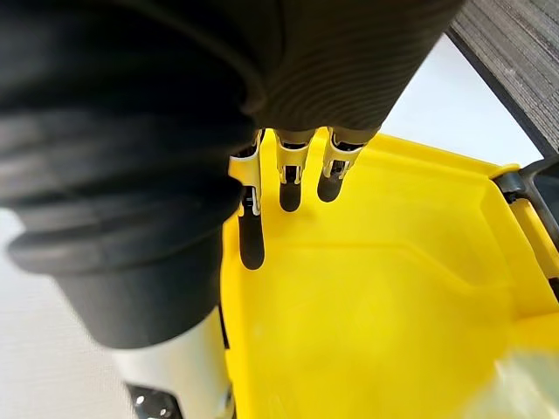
Question: Quick check: how far is the spot at pixel 243,235 from the spot at pixel 354,73 (m)? Reply in plain English.
Answer: The spot at pixel 354,73 lies at a distance from the spot at pixel 243,235 of about 0.099 metres.

Question: Quick check: how far is the spot at pixel 492,194 from the spot at pixel 351,148 (m)? Reply in plain English.
Answer: The spot at pixel 351,148 lies at a distance from the spot at pixel 492,194 of about 0.242 metres.

Question: Quick check: how far is the spot at pixel 363,380 from the spot at pixel 216,367 (m)? Reply in plain English.
Answer: The spot at pixel 216,367 lies at a distance from the spot at pixel 363,380 of about 0.144 metres.

Question: The spot at pixel 216,367 closer than 0.1 metres to the lens? Return a boolean.
Answer: true

Question: Which object lies further away from the lens, the spot at pixel 492,194 or the spot at pixel 354,73? Reply in plain English.
Answer: From the camera's viewpoint, the farther of the spot at pixel 492,194 and the spot at pixel 354,73 is the spot at pixel 492,194.

Question: distance from camera to the spot at pixel 351,148 (m)? Reply in plain English.
Answer: Along the camera's viewing axis, the spot at pixel 351,148 is 0.121 metres out.

